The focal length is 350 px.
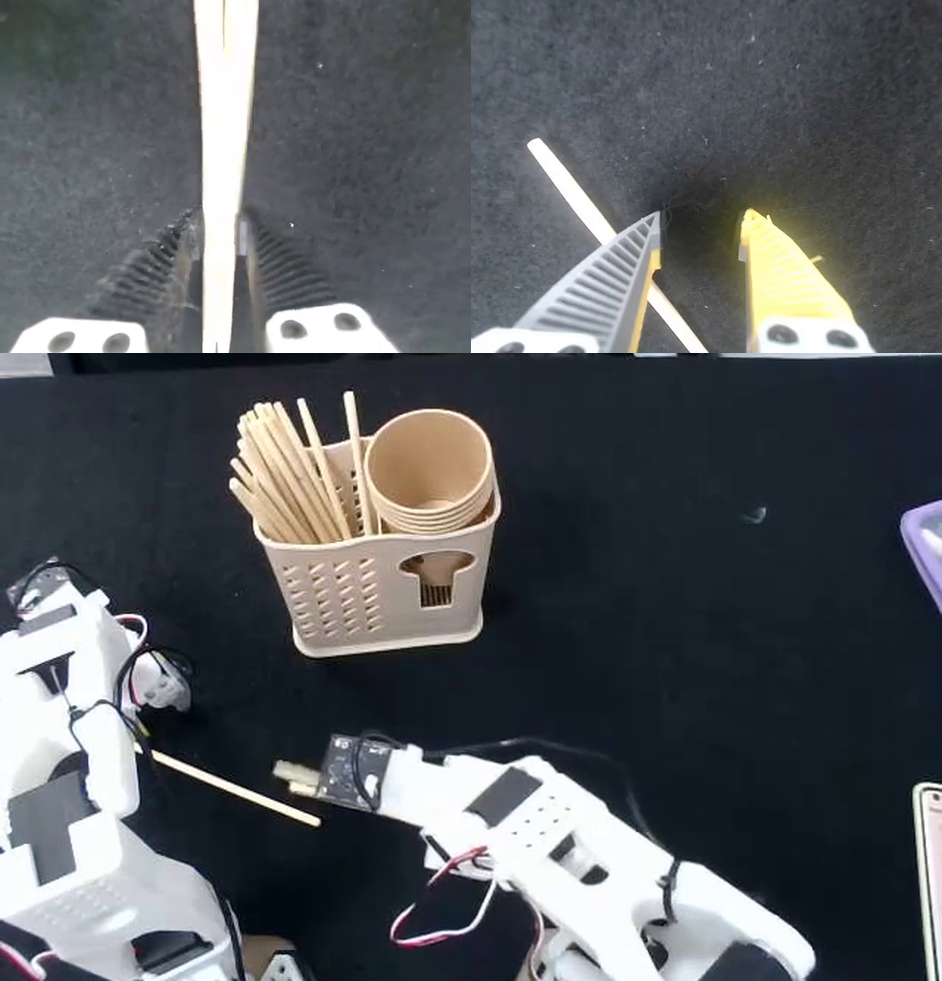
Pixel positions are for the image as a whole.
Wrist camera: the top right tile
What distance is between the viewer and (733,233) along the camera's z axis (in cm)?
12.0

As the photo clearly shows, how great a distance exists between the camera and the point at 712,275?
0.419 feet

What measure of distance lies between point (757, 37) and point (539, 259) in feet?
0.32

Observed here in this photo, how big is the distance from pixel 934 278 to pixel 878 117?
0.244 ft

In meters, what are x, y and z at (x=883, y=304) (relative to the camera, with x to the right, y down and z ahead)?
(0.070, 0.051, 0.142)

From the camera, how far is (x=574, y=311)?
8.0cm

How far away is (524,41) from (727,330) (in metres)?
0.12

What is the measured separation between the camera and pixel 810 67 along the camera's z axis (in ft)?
0.32

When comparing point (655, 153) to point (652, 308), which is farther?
point (652, 308)

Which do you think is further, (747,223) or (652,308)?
(652,308)

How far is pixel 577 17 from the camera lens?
0.09 metres

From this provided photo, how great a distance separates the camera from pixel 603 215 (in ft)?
0.37

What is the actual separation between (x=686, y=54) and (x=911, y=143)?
0.243 ft

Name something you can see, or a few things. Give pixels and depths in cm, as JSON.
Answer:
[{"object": "single chopstick", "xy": [569, 189], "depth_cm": 10.6}]

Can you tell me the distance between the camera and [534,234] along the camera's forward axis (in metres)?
0.11

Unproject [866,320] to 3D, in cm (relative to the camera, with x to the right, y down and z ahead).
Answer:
(6.4, 5.8, 14.5)

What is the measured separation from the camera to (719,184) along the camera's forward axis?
11.1cm
